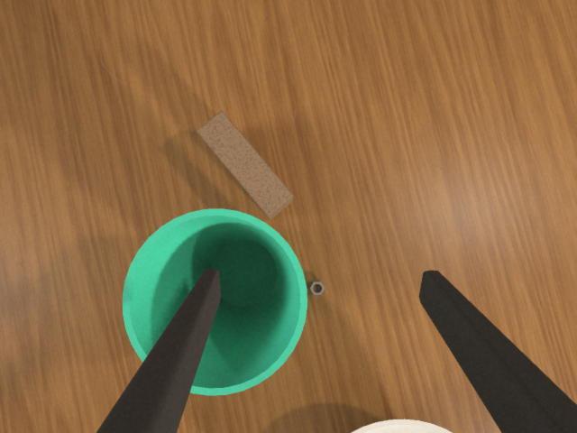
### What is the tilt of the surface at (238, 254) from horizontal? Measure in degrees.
0°.

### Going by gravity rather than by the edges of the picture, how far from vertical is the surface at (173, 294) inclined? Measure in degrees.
6°.

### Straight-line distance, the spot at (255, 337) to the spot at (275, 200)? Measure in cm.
8 cm.

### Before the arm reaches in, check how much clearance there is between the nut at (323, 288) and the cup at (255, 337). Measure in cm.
2 cm.

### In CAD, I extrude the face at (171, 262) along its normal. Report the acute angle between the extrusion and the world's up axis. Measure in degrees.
84°.

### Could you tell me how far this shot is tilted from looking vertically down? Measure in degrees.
4°.

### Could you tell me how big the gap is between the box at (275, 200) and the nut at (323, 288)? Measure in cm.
6 cm.

